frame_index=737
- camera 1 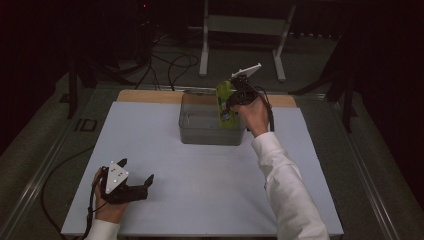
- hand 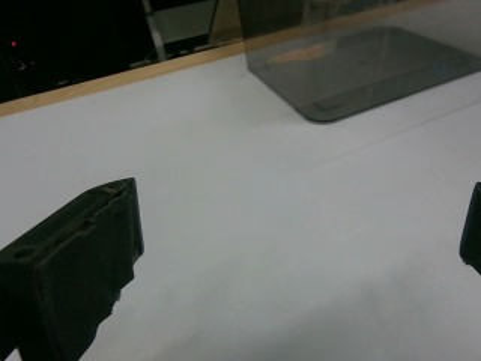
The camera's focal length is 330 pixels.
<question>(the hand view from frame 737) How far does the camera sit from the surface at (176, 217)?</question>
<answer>approx. 8.5 inches</answer>
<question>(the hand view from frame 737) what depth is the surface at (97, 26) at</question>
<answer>approx. 55.4 inches</answer>
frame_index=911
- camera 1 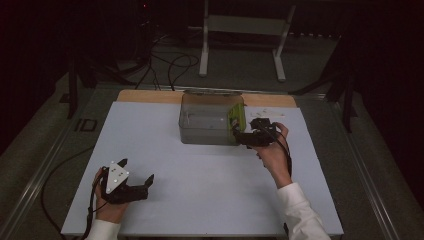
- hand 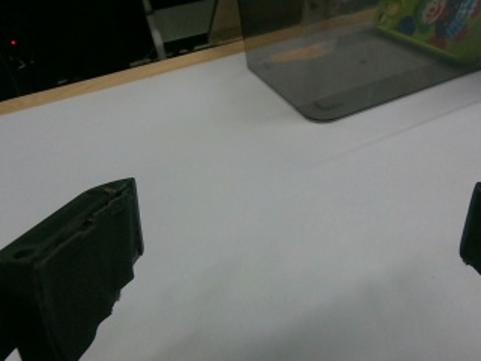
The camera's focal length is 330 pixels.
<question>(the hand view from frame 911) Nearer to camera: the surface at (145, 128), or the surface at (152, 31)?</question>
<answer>the surface at (145, 128)</answer>
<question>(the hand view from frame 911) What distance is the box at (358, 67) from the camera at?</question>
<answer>approx. 9.8 inches</answer>
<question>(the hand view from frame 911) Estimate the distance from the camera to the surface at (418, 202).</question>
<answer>approx. 7.7 inches</answer>
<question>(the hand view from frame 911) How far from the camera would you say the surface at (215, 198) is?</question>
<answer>approx. 8.8 inches</answer>
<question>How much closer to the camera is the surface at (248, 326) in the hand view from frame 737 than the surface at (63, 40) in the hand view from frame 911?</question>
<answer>52.8 inches</answer>
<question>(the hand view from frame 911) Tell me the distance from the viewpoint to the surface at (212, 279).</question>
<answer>approx. 7.0 inches</answer>
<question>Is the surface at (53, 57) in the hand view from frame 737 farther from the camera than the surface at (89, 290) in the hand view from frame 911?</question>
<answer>yes</answer>
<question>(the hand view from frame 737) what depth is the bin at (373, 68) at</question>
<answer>approx. 10.0 inches</answer>
